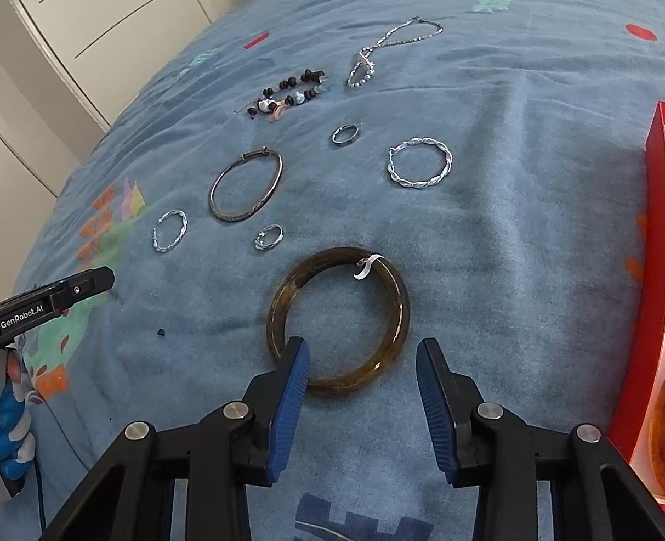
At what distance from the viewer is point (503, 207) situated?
0.488 ft

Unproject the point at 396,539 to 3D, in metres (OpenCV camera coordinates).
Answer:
(0.024, 0.114, 0.107)

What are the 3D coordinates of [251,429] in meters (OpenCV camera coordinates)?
(-0.021, 0.039, 0.075)

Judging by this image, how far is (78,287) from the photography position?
19.5cm

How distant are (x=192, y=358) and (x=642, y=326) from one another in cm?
23.9

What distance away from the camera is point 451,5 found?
1.011 feet

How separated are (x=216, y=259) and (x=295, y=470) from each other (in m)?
0.147

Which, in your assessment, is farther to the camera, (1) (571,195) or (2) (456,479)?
(1) (571,195)

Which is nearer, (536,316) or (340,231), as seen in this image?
(536,316)

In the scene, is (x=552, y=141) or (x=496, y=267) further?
(x=552, y=141)

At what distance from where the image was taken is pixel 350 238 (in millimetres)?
183

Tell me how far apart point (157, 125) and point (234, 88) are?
0.133m

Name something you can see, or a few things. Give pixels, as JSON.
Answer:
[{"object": "red box", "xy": [653, 270]}]

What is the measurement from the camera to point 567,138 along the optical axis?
157 mm

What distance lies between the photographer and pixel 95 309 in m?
0.266

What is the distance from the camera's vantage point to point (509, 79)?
7.58 inches

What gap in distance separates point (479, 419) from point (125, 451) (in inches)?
3.35

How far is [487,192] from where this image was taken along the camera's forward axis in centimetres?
15.6
